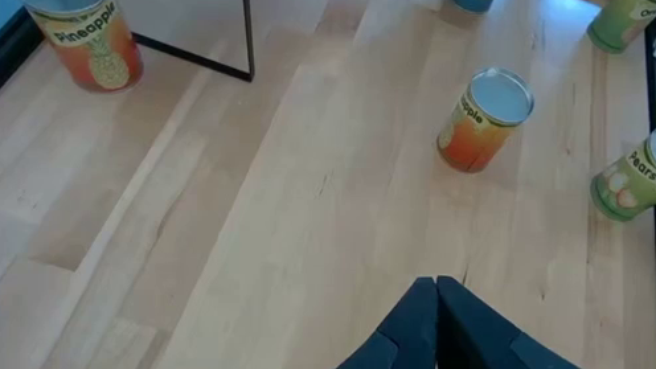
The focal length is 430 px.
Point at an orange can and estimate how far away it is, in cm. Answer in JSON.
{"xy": [495, 105], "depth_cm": 41.0}
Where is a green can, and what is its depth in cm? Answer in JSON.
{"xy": [632, 17], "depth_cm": 59.0}
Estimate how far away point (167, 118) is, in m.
0.430
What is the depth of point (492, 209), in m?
0.477
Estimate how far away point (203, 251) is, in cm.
38.6
